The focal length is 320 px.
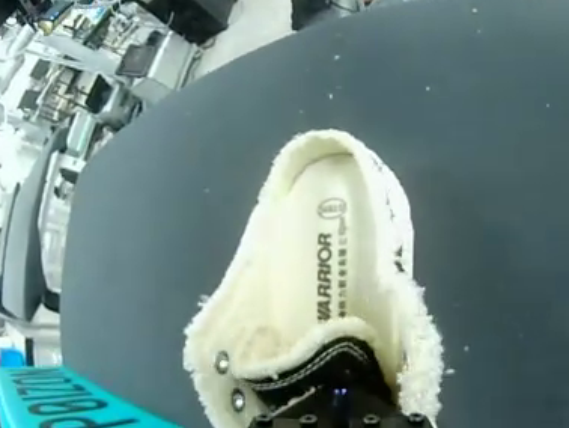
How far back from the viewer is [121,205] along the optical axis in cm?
38.3

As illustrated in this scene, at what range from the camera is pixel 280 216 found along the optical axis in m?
0.177

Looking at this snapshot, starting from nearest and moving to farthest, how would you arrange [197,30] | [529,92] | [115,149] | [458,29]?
[529,92]
[458,29]
[115,149]
[197,30]

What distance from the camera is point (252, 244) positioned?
0.497 feet

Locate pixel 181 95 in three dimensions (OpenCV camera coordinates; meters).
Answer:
(-0.134, -0.153, 0.372)

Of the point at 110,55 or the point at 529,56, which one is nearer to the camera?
the point at 529,56

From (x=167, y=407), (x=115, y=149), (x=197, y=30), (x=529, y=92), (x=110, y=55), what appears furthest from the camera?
(x=197, y=30)

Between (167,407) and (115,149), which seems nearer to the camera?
(167,407)

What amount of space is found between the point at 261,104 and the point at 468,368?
25.9 centimetres

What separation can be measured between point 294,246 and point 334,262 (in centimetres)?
2.5

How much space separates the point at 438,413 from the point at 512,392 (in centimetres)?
4.4

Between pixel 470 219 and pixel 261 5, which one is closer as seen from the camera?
pixel 470 219

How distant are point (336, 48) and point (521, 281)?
230mm

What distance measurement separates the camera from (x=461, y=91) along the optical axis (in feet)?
0.588

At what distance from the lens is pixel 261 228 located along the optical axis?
0.533 feet

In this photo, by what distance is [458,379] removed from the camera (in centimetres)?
13.4

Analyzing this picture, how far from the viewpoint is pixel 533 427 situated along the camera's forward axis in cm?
10.1

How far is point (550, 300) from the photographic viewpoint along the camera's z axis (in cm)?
11.9

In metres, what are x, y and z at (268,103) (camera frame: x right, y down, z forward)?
(-0.016, -0.099, 0.271)

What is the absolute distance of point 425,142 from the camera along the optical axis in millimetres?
184

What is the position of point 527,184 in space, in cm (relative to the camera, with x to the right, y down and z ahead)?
(13.5, -2.4, 14.2)

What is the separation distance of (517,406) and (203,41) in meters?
2.393

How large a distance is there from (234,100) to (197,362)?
0.259m
